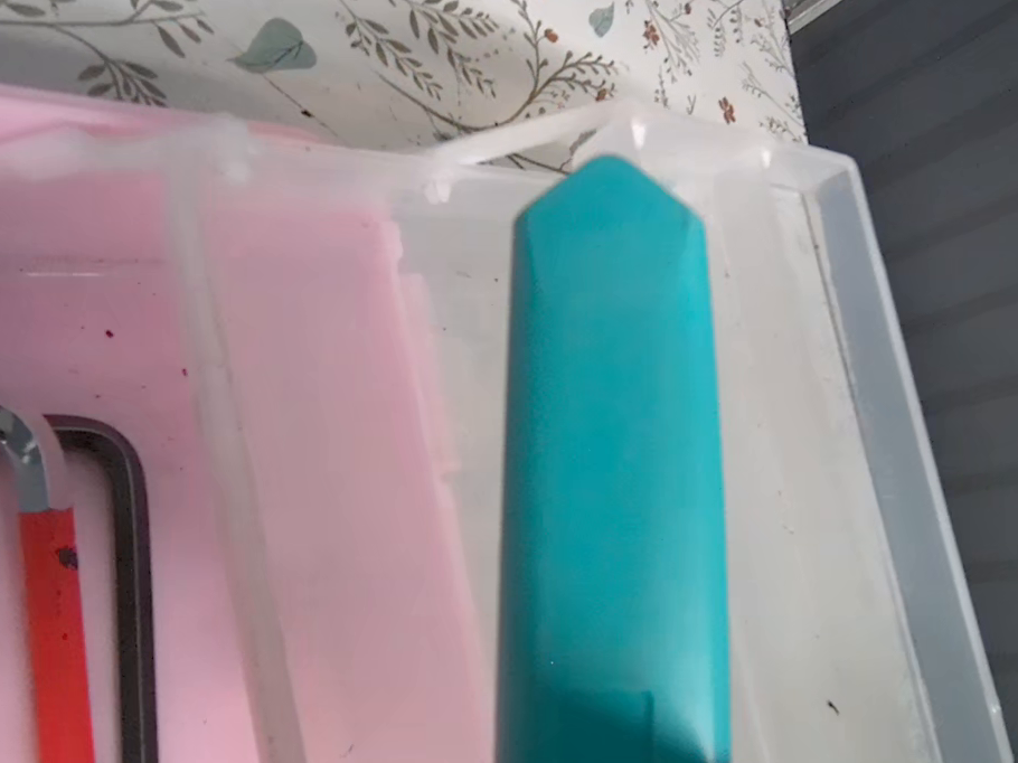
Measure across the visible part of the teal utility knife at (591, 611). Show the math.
Real size ≈ 2.6 cm
Opposite edges: (501, 613), (728, 609)
Size in pixels = sqrt((728 - 501)^2 + (613 - 609)^2) = 227 px
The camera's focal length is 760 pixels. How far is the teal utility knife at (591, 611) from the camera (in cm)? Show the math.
Depth = focal length * real size / size in pixels = 760 * 2.6 / 227 = 8.7 cm
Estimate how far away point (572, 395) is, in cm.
8.8
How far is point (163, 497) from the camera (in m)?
0.206
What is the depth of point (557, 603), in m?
0.085
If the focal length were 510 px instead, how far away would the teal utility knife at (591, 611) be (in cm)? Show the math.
Depth = focal length * real size / size in pixels = 510 * 2.6 / 227 = 5.8 cm
